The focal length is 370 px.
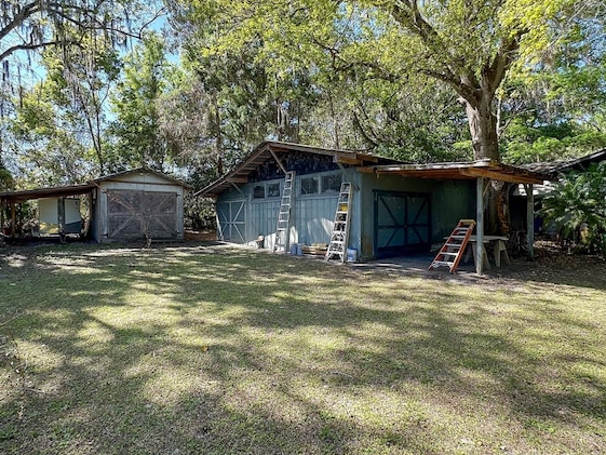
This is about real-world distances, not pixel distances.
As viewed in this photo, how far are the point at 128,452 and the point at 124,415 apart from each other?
37cm

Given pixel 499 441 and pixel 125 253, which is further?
pixel 125 253

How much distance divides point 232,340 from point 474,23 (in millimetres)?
8580

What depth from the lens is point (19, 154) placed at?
19.4 m

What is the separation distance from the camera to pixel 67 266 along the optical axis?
7992 millimetres

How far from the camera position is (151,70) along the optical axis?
21.1 meters

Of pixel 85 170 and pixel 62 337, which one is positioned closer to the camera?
pixel 62 337

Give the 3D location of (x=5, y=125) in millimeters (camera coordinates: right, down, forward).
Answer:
(-15762, -5387, 19220)

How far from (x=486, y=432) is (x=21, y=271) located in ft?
28.0

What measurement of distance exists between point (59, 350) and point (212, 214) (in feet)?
55.3

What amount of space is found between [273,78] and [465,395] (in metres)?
15.6

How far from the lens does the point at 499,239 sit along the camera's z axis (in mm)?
8200

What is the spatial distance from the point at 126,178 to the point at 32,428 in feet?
42.9

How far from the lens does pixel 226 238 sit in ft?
47.5

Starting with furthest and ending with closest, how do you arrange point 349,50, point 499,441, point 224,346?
point 349,50 > point 224,346 > point 499,441

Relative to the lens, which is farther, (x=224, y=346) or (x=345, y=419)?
(x=224, y=346)

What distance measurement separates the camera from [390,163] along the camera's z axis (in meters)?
9.06

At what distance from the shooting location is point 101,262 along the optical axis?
8.72m

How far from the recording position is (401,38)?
9.16 metres

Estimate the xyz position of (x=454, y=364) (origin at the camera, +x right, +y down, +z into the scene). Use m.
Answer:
(1.23, 1.12, 3.00)

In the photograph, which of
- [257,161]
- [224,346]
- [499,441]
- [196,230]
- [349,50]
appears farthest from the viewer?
[196,230]

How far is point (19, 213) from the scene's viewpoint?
53.5ft

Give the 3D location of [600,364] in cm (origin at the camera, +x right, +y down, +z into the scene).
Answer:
(242, 112, 301)
